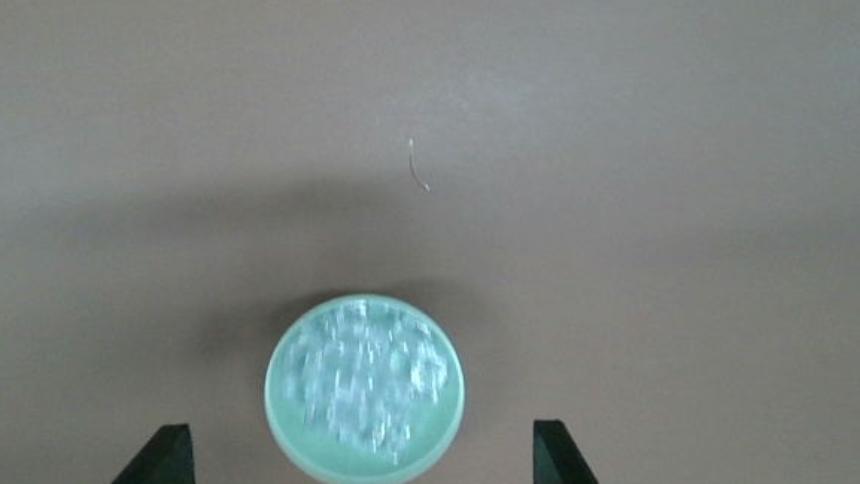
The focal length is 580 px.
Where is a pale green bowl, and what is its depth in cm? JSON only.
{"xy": [343, 466], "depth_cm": 40.1}
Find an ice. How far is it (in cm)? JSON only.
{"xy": [359, 370], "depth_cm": 39.8}
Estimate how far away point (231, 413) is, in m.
0.44
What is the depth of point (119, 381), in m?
0.43
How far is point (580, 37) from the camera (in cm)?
40.9
